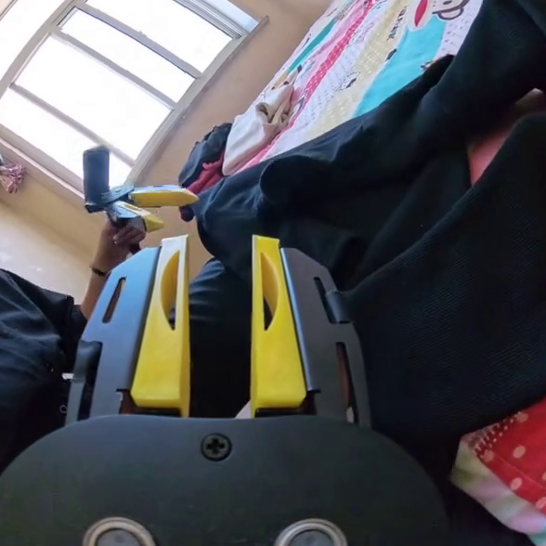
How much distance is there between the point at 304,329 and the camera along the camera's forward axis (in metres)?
0.081

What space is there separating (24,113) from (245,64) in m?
1.613

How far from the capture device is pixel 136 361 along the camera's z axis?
0.208 ft

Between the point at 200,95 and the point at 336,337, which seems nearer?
the point at 336,337

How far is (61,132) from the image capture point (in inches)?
46.91

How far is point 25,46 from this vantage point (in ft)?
2.602

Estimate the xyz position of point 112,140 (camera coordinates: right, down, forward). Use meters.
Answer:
(-1.063, -0.904, 1.396)

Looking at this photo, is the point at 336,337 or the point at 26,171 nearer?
the point at 336,337

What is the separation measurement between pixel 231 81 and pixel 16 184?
155.3 centimetres

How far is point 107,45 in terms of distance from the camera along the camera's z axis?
1110 millimetres

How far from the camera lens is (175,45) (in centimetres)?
132.3

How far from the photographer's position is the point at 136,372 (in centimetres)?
6.1

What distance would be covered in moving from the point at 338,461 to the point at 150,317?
0.065 meters

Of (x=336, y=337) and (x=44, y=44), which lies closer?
(x=336, y=337)

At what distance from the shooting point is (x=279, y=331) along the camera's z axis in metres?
0.080

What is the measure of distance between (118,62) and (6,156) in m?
1.017

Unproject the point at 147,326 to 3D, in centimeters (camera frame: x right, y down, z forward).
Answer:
(-3.7, 1.7, 7.2)

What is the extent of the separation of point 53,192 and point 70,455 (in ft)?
6.136

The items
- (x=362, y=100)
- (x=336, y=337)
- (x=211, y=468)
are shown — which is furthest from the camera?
(x=362, y=100)

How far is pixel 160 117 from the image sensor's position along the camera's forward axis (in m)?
1.478

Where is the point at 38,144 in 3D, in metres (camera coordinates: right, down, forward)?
(-1.552, -0.862, 1.133)

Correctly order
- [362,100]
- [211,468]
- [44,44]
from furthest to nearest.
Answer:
1. [44,44]
2. [362,100]
3. [211,468]

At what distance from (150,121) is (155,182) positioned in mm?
466
